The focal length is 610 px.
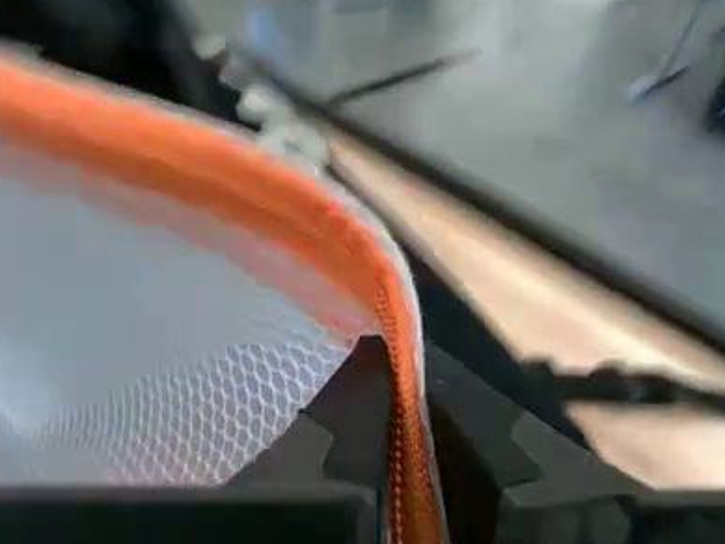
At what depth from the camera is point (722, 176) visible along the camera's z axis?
258.2 cm

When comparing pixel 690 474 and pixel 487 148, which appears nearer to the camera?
pixel 690 474

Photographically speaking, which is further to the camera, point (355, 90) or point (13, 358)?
point (355, 90)

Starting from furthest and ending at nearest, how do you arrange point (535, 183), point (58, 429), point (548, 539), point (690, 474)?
point (535, 183) > point (690, 474) > point (58, 429) > point (548, 539)

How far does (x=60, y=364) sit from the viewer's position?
0.139 metres

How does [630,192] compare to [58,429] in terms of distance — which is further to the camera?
[630,192]

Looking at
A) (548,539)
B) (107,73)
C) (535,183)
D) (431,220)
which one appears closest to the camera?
(548,539)

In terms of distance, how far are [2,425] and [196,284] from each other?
0.057 metres

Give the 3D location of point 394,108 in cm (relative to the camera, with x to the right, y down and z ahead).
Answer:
(13.3, -69.8, 258.8)

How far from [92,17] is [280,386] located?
135mm

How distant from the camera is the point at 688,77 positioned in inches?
130.34

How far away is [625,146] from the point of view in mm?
2652

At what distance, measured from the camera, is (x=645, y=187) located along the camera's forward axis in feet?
7.875

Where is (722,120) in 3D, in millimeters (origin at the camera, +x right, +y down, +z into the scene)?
(1684, -713, 2870)

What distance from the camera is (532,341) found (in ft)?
1.518

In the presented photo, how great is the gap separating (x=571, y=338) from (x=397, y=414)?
1.377ft

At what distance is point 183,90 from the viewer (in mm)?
197

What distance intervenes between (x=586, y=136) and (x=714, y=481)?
2.490m

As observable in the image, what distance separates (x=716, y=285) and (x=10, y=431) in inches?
87.56

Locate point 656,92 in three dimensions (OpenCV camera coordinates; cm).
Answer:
(152.5, -93.4, 316.7)

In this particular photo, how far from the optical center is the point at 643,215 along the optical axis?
224.4cm

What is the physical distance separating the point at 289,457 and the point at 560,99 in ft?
10.198

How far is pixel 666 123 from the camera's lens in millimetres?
2886
